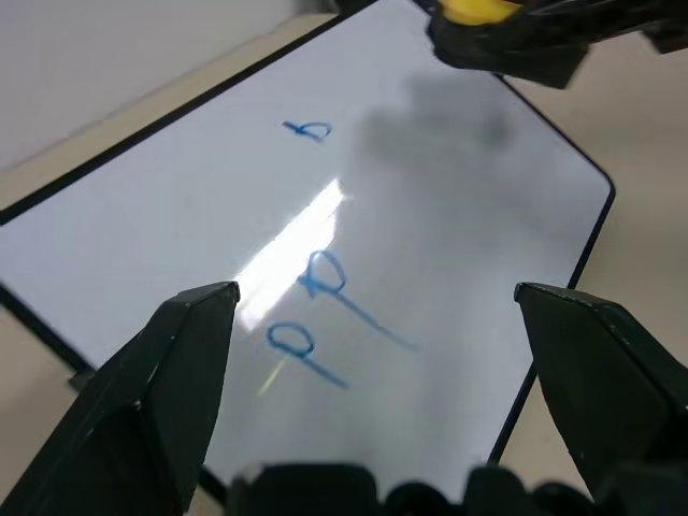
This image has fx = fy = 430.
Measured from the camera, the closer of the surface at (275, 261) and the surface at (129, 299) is the surface at (129, 299).
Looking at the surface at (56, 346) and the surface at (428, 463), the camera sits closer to the surface at (56, 346).
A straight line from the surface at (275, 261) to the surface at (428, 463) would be 101 millimetres long.
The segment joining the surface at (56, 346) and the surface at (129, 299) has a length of 26 millimetres.
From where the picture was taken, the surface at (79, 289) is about 146 millimetres away.
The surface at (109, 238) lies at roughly 156 millimetres from the camera.
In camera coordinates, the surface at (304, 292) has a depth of 176 millimetres.
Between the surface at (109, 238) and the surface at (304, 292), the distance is 77 millimetres.
